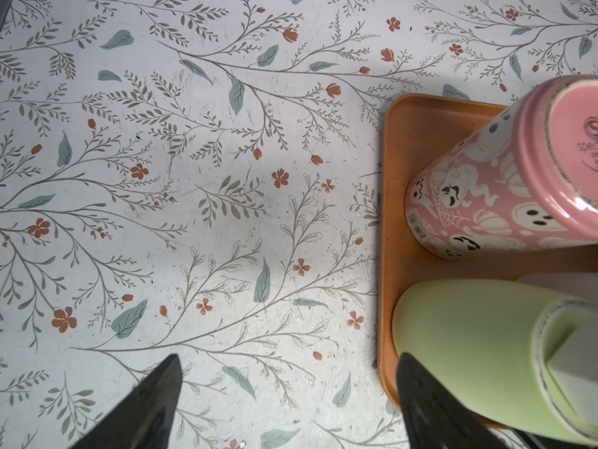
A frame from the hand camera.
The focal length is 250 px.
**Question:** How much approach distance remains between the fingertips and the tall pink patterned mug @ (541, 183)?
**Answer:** About 5.6cm.

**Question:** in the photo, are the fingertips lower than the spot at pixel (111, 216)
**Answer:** Yes.

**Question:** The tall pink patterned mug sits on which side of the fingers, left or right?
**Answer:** Looks like right.

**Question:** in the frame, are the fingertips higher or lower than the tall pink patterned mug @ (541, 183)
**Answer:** The fingertips are lower in the frame.

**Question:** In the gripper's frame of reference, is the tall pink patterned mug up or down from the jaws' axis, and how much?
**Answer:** Nudge it 4.9cm up.

